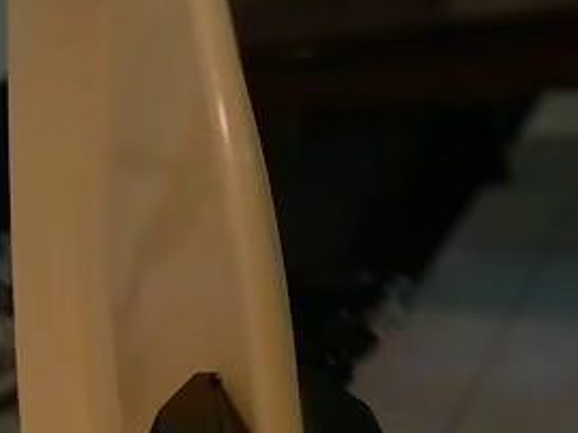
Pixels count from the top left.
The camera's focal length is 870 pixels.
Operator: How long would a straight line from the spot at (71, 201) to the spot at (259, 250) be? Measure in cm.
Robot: 12.2
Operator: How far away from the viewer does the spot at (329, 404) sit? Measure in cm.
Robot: 8.8
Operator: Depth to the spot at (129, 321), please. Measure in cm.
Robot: 16.6
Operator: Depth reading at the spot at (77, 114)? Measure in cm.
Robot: 17.7
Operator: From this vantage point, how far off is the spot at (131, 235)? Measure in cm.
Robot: 15.8
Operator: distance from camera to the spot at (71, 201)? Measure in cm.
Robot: 18.7
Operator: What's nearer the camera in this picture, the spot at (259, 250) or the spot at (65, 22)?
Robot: spot at (259, 250)
